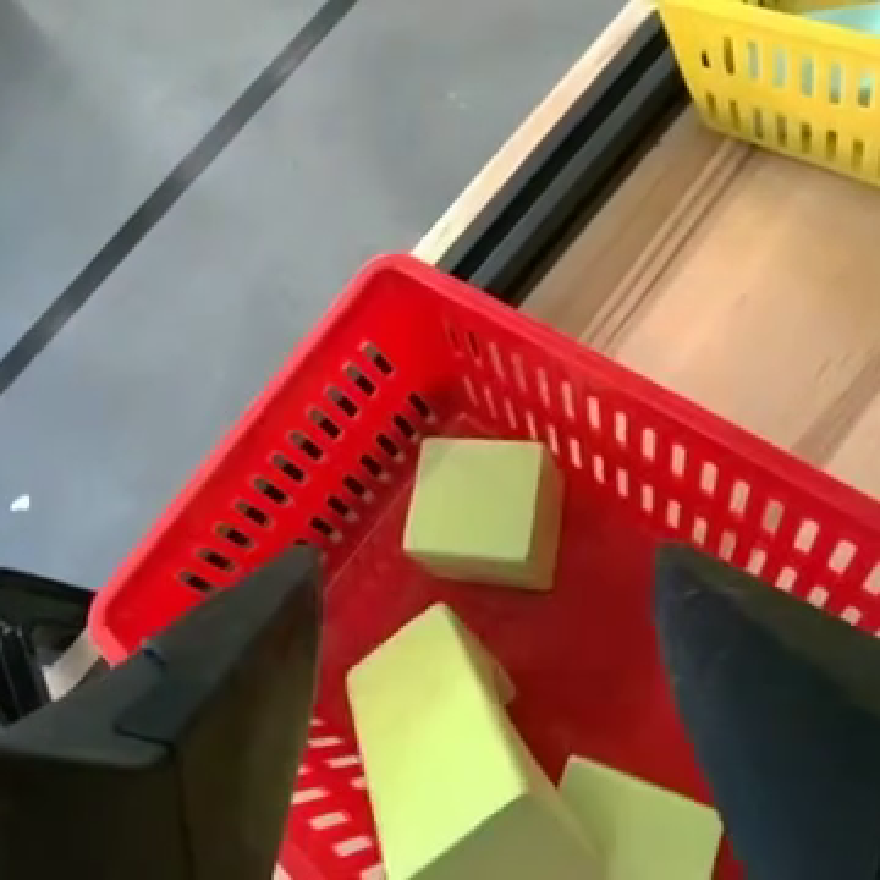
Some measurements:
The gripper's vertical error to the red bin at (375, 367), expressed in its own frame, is 6 mm up.
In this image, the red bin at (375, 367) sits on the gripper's left.
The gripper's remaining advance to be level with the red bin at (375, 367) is 99 mm.
